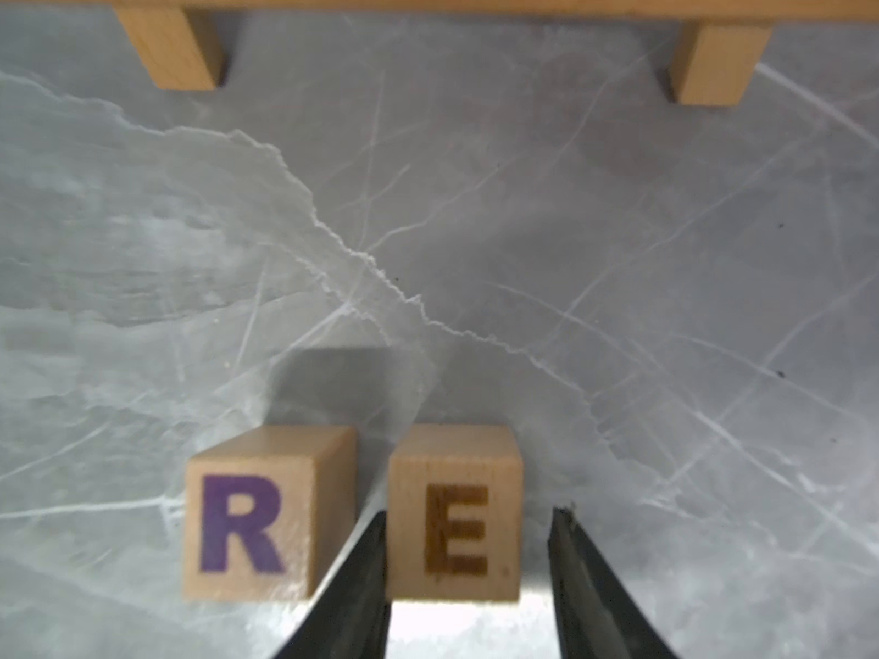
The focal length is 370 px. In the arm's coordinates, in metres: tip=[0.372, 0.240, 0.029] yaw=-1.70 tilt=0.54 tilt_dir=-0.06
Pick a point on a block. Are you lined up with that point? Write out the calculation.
Block: at (271, 511)
Going straight down, the gripper lands at: (464, 531)
Error right in the picture ≈ -0.043 m
Error up in the picture ≈ 0.010 m
Picture right, in the arm's axes = (cos(yaw), sin(yaw)) = (cos(-1.70), sin(-1.70)) = (-0.129, -0.992)
Picture up, in the arm's axes = (-sin(yaw), cos(yaw)) = (0.992, -0.129)
Move = error right × picture right + error up × picture up = -0.043 × (-0.129, -0.992) + 0.010 × (0.992, -0.129) = (0.015, 0.041) m
New position = tip + move = (0.372, 0.240) + (0.015, 0.041) = (0.387, 0.281) m
Length of the move = √(0.015² + 0.041²) = 0.044 m
Lined up (within 0.02 m)? 0.044 ≥ 0.02, so no
